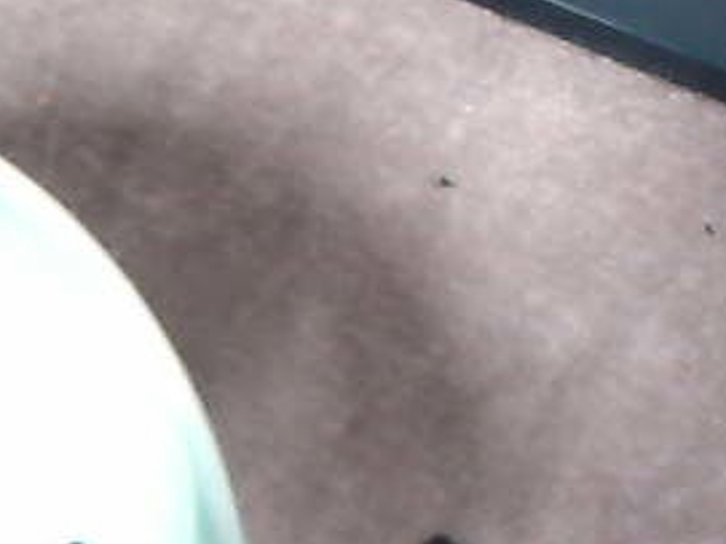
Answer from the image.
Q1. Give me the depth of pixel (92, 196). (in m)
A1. roughly 0.171m

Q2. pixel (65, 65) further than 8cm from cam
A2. yes

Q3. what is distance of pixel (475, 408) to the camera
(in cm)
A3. roughly 16.1cm

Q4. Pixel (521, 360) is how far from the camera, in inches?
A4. roughly 6.3in

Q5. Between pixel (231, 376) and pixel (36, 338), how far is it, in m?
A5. roughly 0.027m

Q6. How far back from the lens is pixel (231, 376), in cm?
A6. roughly 16.4cm

